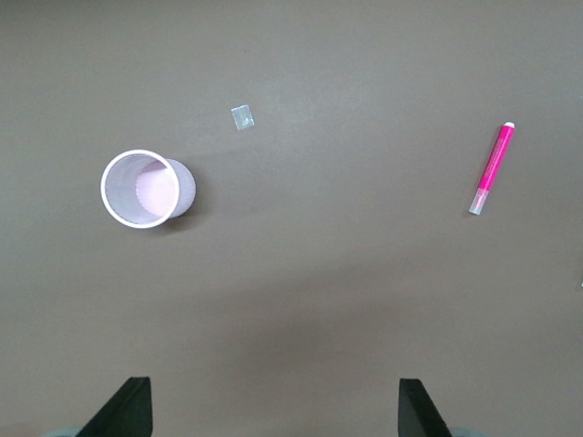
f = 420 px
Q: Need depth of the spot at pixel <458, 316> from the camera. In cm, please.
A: 59.3 centimeters.
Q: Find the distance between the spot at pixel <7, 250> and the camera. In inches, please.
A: 23.2 inches.
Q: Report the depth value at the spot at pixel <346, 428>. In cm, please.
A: 61.2 centimeters.
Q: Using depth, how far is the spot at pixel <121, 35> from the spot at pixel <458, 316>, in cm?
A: 60.1 centimeters.
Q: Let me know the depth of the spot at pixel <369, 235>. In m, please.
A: 0.583 meters.
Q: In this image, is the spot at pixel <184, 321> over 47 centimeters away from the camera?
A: Yep.
